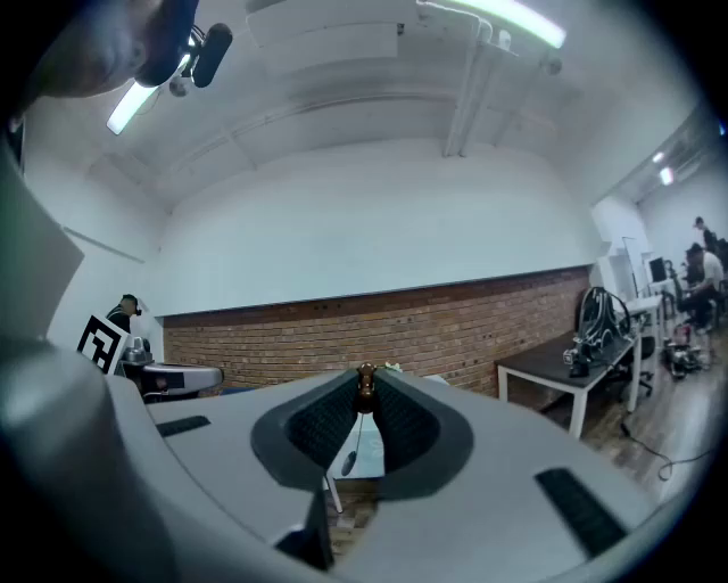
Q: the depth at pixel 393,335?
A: The camera is 1.25 meters from pixel 393,335.
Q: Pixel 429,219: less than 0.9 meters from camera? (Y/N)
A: N
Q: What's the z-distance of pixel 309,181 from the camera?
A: Roughly 1.44 meters.
